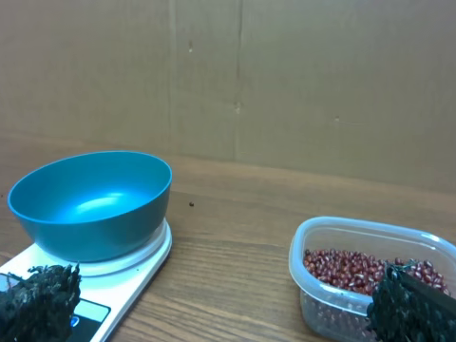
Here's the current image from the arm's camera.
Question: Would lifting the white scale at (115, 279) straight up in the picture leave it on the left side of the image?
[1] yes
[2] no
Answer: [1]

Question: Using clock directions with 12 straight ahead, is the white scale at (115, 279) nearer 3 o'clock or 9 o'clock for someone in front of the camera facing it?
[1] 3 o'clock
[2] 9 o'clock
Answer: [1]

